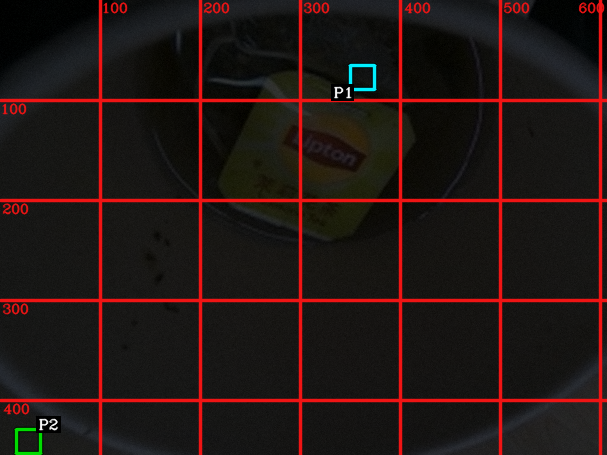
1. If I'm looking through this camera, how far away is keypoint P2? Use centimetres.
12.1
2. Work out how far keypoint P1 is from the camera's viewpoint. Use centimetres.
7.4
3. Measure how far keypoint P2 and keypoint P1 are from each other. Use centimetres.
10.2
